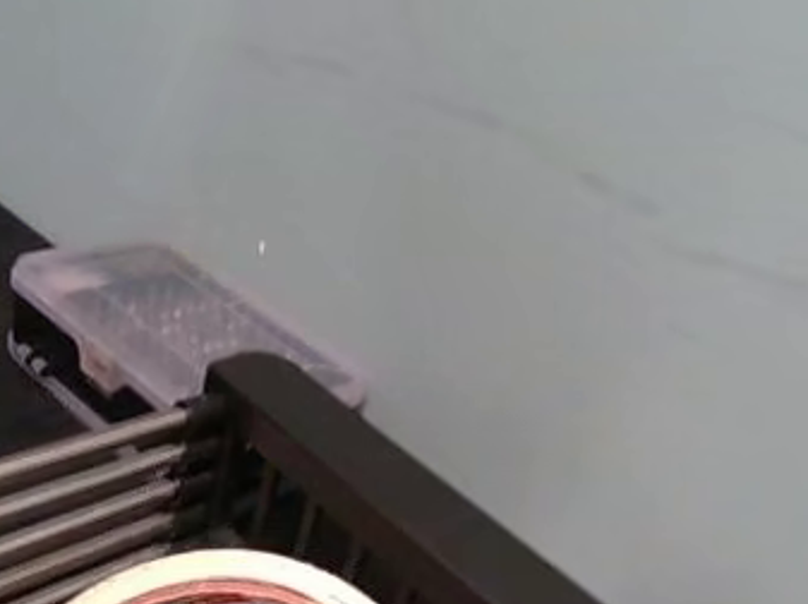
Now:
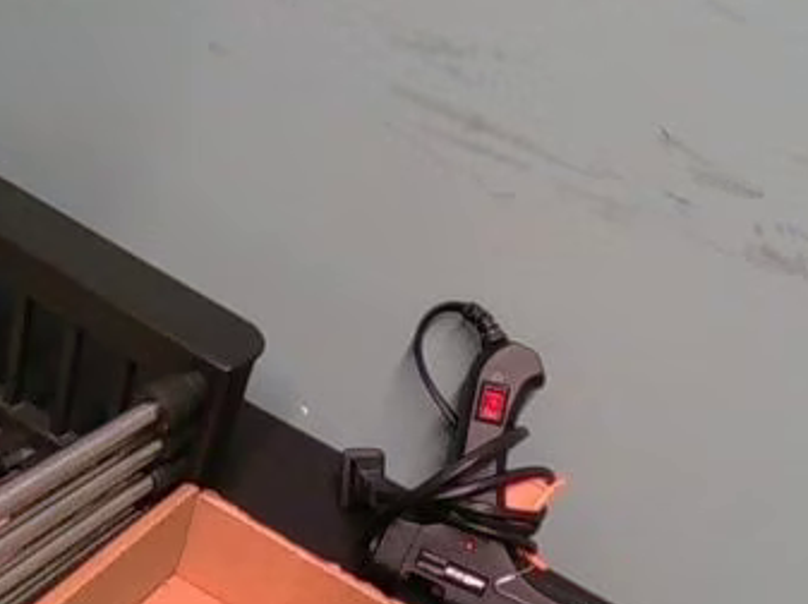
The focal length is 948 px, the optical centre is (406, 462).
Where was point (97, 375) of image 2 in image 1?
out of view
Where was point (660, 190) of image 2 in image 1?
out of view
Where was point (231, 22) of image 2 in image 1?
[707, 309]
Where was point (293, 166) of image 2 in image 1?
[762, 471]
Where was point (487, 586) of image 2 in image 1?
out of view
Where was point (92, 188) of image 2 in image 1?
[508, 452]
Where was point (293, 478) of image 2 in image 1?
out of view
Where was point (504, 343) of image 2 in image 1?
out of view
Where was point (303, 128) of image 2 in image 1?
[782, 431]
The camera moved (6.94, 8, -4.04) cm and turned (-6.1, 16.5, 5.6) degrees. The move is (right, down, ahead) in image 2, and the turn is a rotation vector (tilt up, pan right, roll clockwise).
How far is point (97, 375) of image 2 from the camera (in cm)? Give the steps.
Same point in image 1: out of view, so can't triangulate
Estimated depth ≈ 33.0 cm
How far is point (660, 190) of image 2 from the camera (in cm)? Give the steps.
Same point in image 1: out of view, so can't triangulate
Estimated depth ≈ 32.9 cm
